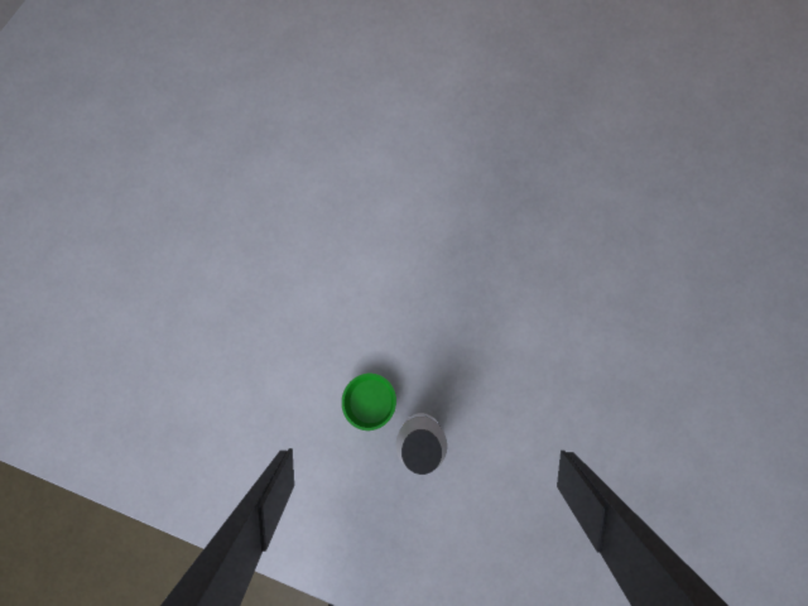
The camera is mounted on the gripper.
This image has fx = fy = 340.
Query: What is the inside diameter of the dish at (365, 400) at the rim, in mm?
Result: 53 mm
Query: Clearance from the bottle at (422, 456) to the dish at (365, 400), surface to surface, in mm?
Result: 14 mm
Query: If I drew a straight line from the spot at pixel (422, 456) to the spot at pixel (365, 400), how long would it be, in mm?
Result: 137 mm
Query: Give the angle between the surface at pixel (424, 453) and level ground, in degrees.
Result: 0°
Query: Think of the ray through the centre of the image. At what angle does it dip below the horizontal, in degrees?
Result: 75°
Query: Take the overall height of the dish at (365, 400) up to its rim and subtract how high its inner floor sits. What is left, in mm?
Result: 16 mm
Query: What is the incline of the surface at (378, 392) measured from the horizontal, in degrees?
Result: 1°
